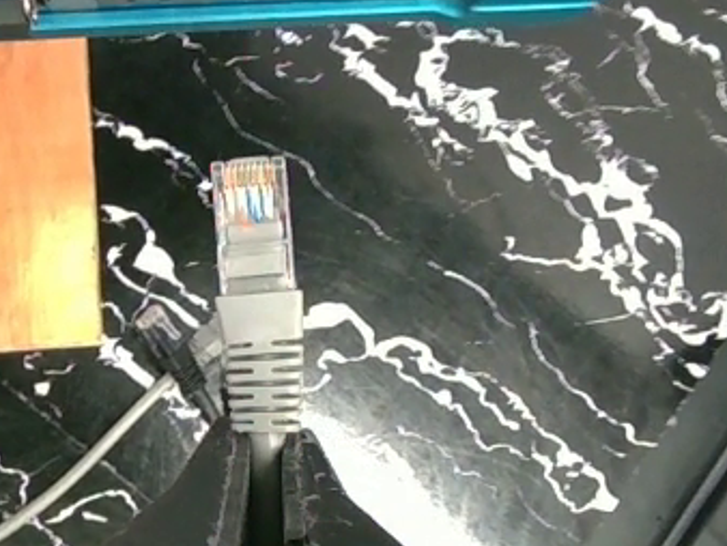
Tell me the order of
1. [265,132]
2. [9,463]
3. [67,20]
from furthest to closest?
[265,132]
[9,463]
[67,20]

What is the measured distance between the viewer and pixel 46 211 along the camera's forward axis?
381 millimetres

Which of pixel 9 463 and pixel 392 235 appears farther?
pixel 392 235

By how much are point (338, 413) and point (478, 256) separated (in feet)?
0.35

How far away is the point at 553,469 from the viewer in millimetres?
423

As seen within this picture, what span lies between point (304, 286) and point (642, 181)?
189 millimetres

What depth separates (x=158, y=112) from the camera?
0.41 meters

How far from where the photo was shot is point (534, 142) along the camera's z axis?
452 mm

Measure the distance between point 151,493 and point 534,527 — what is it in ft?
0.62

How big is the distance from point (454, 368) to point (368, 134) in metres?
0.13

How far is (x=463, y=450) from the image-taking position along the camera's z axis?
41.5 centimetres

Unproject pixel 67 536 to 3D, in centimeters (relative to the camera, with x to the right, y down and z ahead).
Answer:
(-13.7, 12.2, 36.8)

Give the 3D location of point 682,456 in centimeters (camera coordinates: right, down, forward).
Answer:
(16.4, 9.6, 44.3)

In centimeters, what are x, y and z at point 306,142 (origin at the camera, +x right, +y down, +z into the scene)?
(-2.9, -6.5, 42.6)

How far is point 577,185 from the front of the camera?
1.485 feet

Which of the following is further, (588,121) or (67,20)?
(588,121)

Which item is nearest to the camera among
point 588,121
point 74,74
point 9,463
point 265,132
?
point 9,463

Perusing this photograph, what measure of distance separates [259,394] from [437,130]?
0.33 m

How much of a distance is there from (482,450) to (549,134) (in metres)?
0.17

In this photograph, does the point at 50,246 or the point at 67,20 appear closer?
the point at 67,20

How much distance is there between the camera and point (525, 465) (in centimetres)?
42.1

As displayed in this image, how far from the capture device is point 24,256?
375mm

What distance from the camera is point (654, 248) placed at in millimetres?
456
